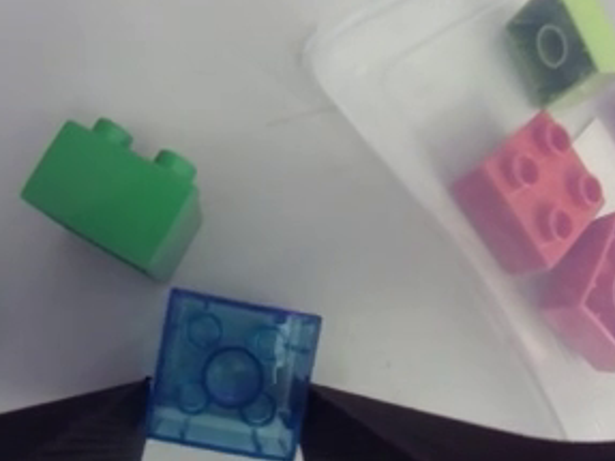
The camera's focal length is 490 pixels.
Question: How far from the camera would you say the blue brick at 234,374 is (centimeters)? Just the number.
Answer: 11.1

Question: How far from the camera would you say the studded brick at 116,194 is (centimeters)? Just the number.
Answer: 8.8

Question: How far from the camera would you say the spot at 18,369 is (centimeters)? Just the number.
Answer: 10.5

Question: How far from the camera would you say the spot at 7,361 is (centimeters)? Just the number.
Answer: 10.5

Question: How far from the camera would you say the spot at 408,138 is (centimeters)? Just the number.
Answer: 13.6

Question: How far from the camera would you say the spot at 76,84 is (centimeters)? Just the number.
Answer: 12.2

